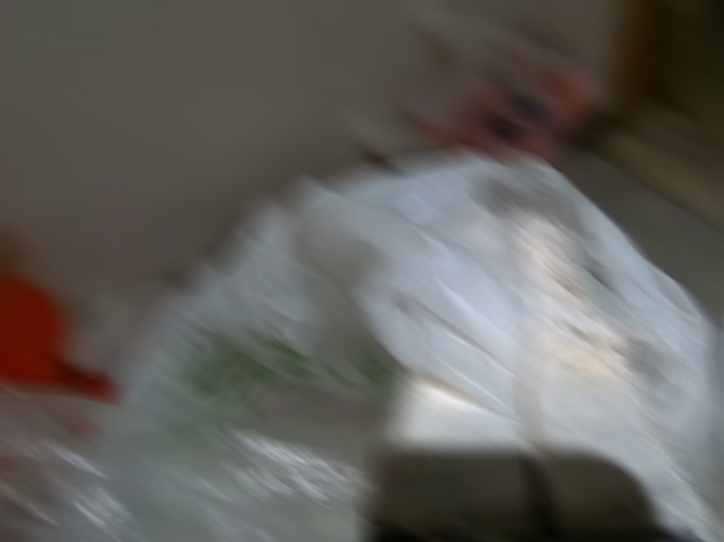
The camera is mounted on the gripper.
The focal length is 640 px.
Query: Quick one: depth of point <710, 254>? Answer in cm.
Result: around 97.8 cm
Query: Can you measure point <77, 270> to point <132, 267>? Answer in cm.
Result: around 6.6 cm
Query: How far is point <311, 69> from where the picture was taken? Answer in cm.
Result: around 74.4 cm
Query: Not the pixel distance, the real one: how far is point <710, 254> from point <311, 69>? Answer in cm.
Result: around 69.8 cm
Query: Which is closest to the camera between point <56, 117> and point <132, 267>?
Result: point <56, 117>
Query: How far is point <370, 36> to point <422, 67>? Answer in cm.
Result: around 10.1 cm
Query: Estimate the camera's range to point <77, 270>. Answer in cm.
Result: around 88.4 cm
